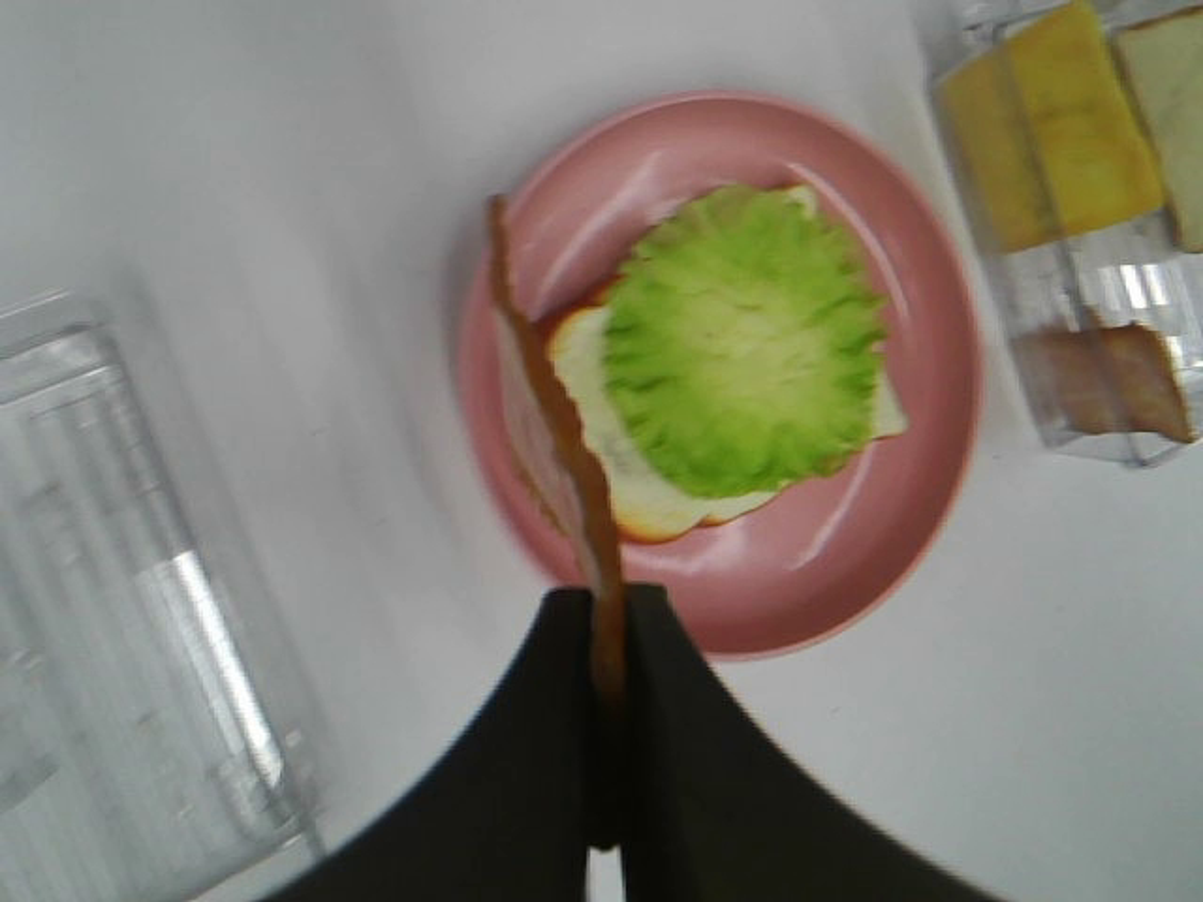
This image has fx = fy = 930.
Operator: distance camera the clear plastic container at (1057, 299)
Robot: 372mm
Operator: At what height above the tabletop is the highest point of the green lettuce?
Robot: 36mm
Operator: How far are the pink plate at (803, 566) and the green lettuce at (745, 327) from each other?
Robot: 100mm
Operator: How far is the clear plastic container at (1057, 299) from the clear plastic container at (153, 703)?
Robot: 365mm
